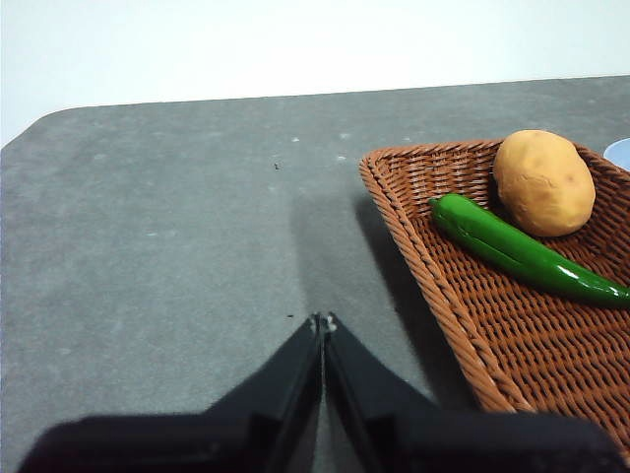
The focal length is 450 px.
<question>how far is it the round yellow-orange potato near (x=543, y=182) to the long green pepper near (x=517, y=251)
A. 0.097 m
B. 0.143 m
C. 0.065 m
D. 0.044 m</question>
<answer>C</answer>
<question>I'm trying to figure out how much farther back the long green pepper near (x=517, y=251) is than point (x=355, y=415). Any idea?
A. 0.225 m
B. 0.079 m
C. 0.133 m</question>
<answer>A</answer>
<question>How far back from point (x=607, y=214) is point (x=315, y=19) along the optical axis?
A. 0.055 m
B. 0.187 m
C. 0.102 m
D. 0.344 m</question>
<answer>D</answer>
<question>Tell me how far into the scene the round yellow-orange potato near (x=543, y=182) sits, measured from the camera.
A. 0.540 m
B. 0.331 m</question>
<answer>B</answer>
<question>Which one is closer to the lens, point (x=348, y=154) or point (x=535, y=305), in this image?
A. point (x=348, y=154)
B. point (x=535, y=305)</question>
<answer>B</answer>
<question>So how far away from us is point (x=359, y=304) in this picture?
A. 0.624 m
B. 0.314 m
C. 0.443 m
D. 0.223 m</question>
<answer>B</answer>
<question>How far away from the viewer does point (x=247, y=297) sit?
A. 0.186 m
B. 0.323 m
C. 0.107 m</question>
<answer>B</answer>
